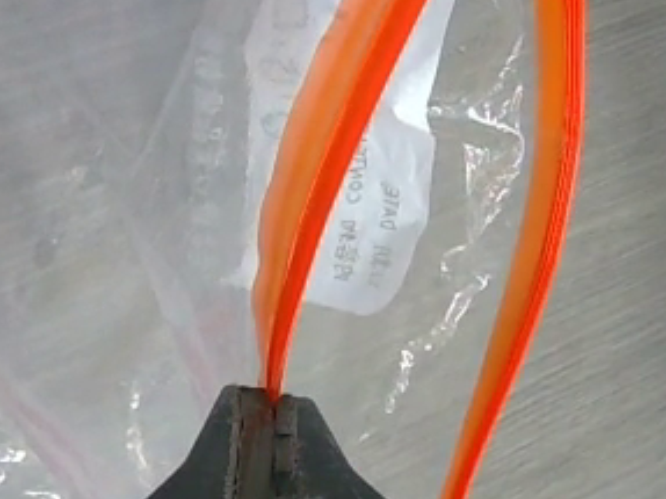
- point x=219, y=107 distance from viewpoint: 33.4 cm
- nearer of point x=5, y=263 and point x=344, y=442: Point x=5, y=263
- range to point x=625, y=149: 41.7 cm
- depth at point x=488, y=481: 41.6 cm
